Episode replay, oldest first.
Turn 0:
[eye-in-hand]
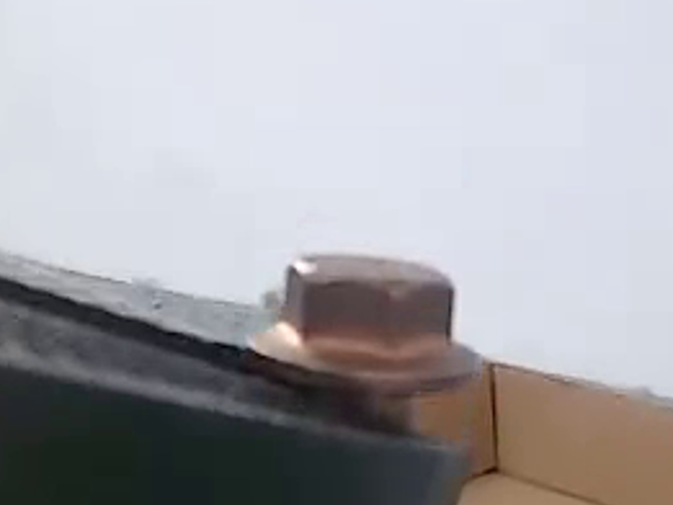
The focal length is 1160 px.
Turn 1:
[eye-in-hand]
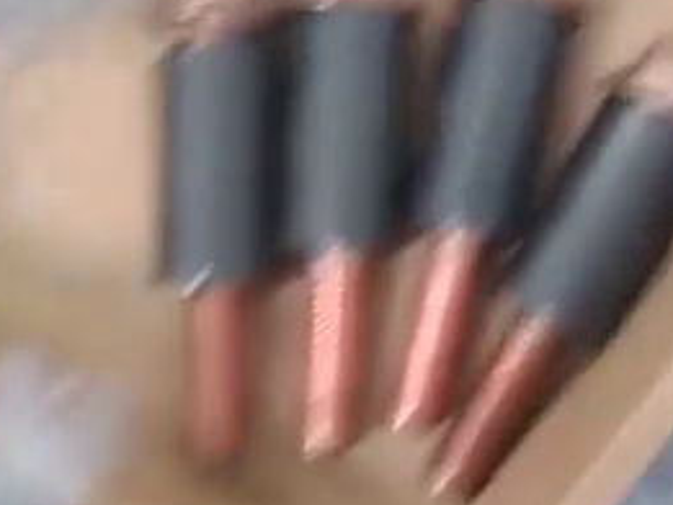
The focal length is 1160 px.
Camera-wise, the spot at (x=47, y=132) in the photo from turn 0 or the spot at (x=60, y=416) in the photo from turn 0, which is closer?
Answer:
spot at (x=60, y=416) in the photo from turn 0
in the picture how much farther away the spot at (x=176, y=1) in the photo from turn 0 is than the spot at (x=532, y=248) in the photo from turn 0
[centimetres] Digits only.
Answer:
7.7
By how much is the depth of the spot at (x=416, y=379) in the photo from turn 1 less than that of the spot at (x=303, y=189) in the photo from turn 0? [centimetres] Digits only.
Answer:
34.7
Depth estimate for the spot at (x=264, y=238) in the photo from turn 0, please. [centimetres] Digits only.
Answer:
54.5
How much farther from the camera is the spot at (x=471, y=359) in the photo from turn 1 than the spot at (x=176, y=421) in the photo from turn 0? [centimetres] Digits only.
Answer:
9.8
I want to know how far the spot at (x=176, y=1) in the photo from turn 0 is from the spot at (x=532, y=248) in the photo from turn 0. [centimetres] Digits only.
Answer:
20.1
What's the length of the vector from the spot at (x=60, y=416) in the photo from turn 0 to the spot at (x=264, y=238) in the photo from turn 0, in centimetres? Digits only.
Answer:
47.1
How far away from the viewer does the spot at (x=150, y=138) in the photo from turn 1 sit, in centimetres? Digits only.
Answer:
18.8
